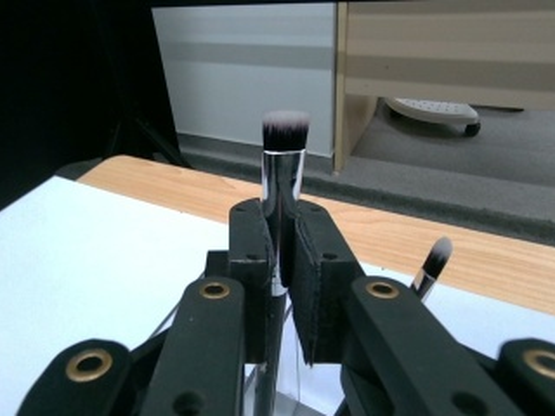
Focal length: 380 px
Question: Do you see a brush anywhere? Answer yes or no.
Answer: Yes

